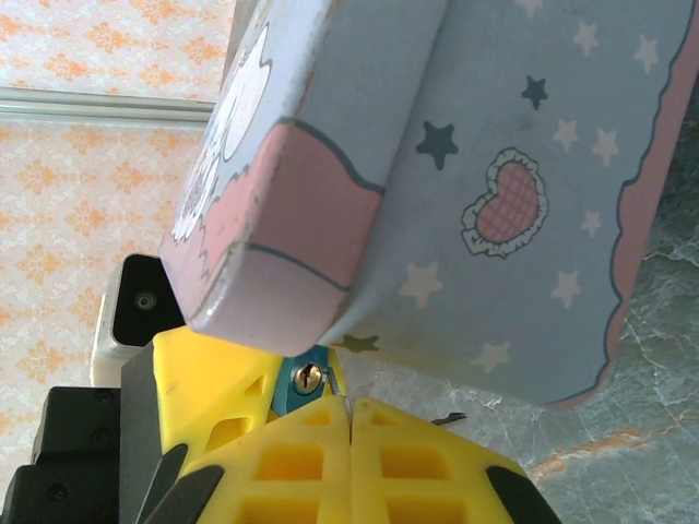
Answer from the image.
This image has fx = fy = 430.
Taking the spot at pixel (430, 92) as the reference, how far behind it is the spot at pixel (93, 241) in depth? Round it.
Answer: Approx. 24 inches
Depth estimate for the padlock seen at (309, 379), please. Round it.
Answer: Approx. 4 inches
Tell me the distance between the padlock seen at (309, 379) and the spot at pixel (309, 407). Round it.
Answer: Approx. 1 inch
Estimate the camera's range to the spot at pixel (614, 473). Round it.
Answer: Approx. 5 inches
What is the distance between the camera and the spot at pixel (309, 407)? Round it.
Answer: Approx. 3 inches
Is the spot at pixel (407, 241) nearer than 2 inches to the camera or not?
Answer: Nope
